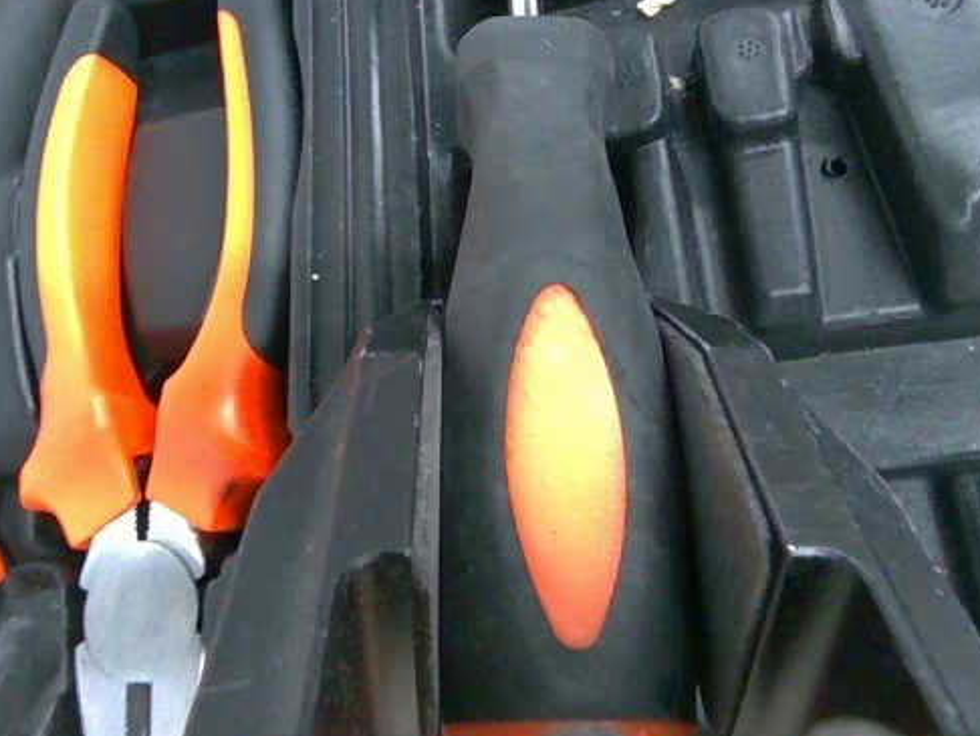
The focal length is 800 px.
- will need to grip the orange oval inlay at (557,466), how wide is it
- Roughly 11 mm
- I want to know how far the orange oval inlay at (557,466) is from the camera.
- Roughly 69 mm
